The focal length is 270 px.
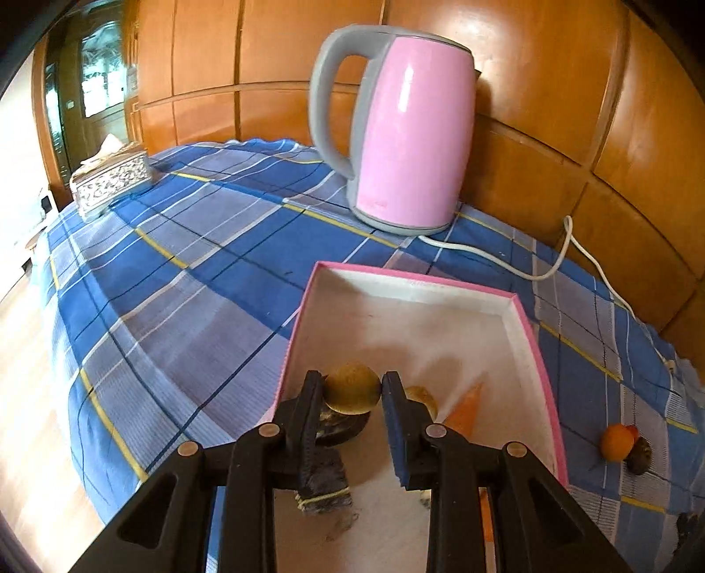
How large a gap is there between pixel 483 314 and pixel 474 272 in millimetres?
67

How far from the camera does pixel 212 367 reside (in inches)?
6.83

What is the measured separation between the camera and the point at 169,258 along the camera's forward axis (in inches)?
9.87

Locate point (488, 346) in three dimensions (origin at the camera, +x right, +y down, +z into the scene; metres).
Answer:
(0.118, 0.034, 0.207)

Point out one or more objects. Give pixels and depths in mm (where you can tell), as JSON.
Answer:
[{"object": "orange wedge-shaped fruit", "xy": [465, 408], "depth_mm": 157}, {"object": "dark brown fruit", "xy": [640, 456]}, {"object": "round yellow-brown fruit", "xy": [353, 388], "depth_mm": 112}, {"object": "small red fruit", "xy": [633, 430]}, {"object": "pink-rimmed white box", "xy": [423, 282], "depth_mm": 218}, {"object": "silver tissue box", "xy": [113, 181]}]

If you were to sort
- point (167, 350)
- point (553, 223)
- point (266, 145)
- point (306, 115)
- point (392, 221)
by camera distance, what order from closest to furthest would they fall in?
point (167, 350)
point (392, 221)
point (553, 223)
point (306, 115)
point (266, 145)

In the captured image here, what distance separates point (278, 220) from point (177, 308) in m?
0.162

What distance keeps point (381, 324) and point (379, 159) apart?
0.173m

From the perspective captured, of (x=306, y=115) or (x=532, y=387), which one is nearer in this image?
(x=532, y=387)

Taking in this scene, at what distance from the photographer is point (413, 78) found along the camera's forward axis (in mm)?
183

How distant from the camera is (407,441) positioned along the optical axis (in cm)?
7.1

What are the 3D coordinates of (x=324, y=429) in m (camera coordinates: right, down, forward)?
(-0.013, 0.066, 0.135)

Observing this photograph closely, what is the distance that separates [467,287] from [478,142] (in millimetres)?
295

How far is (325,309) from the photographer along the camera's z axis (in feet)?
0.700

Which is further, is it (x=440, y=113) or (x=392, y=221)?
(x=392, y=221)

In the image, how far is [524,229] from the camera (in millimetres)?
383

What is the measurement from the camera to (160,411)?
0.142 m

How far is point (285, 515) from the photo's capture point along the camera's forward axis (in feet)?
0.375
